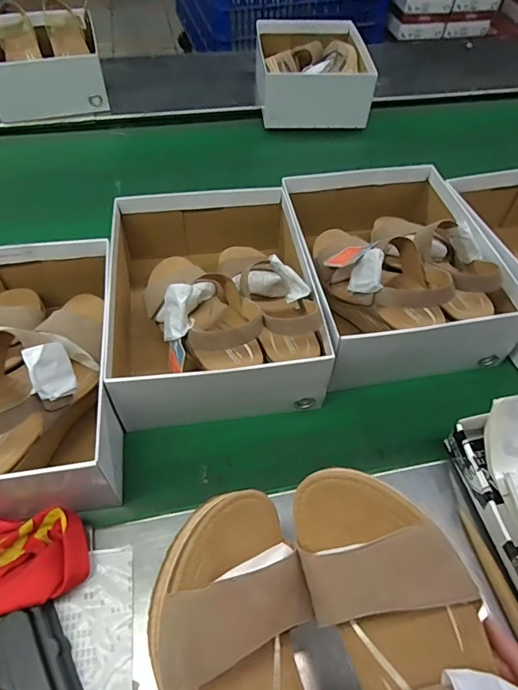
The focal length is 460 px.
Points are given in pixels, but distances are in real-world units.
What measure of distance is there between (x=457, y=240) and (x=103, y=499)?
0.516m

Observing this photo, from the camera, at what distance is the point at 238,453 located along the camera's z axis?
20.06 inches

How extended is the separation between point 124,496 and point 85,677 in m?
0.156

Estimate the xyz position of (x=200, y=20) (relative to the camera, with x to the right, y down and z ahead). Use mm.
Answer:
(-299, -1649, 2316)

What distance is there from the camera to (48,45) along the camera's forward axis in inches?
38.55

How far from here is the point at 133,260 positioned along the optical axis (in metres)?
0.690

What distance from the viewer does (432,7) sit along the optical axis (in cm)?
228.8

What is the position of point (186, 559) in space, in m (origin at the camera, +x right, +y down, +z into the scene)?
(-0.044, 0.130, 0.276)

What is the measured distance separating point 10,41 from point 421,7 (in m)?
2.175

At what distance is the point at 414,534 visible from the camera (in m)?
0.276

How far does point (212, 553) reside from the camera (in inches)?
11.14

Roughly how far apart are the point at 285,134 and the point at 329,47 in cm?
21.4

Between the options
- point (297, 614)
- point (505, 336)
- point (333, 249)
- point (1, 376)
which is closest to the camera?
point (297, 614)

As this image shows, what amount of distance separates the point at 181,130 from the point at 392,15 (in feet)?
6.743

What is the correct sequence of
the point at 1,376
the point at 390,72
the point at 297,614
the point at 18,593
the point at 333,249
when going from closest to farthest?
the point at 297,614 → the point at 18,593 → the point at 1,376 → the point at 333,249 → the point at 390,72

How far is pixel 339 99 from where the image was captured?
35.96 inches

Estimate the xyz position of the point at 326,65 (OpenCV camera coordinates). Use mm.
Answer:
(143, -594, 967)

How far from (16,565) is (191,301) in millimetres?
332

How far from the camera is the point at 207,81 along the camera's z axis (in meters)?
1.104

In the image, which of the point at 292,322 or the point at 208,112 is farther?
the point at 208,112

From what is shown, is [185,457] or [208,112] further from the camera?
[208,112]

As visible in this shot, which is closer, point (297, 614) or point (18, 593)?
point (297, 614)

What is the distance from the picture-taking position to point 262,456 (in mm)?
510
